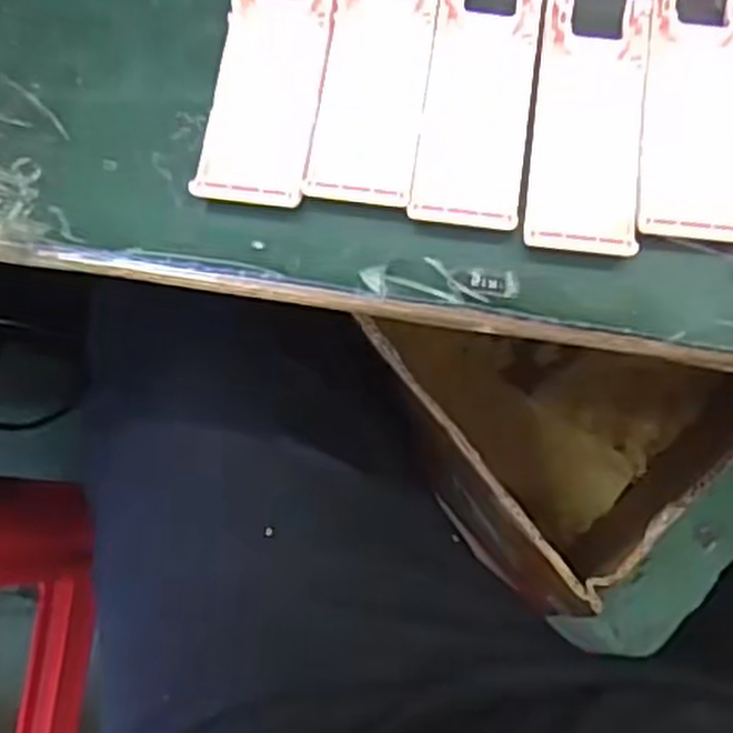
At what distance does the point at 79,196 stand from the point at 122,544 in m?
0.213

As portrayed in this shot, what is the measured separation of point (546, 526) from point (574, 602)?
422mm

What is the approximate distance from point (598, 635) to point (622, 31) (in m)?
0.775

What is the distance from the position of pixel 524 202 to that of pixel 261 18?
0.125 m

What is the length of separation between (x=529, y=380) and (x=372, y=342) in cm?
49.1

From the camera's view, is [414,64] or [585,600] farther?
[585,600]

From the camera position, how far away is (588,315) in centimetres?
31.0

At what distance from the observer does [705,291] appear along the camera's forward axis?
12.27 inches

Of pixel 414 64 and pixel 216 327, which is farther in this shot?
pixel 216 327

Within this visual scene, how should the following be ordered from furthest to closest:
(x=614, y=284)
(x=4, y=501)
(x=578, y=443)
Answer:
(x=578, y=443), (x=4, y=501), (x=614, y=284)

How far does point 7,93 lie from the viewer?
34.3 cm

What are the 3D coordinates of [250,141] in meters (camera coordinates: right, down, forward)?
(-0.043, -0.083, 0.325)

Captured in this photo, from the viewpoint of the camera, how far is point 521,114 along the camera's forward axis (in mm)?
328

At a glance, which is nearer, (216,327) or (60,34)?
(60,34)

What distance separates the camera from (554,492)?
0.897 metres

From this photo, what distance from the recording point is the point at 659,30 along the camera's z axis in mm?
329

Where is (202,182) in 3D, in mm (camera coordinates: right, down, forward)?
(-59, -67, 320)

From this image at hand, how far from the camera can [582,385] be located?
0.953 m

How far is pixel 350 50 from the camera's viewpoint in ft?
1.094

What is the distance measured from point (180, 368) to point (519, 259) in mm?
221

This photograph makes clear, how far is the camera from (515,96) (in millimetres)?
329

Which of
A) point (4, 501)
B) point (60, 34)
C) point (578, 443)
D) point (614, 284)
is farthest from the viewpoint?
point (578, 443)

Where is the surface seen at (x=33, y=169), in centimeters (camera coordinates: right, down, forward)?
(-12.5, -7.4, 33.6)
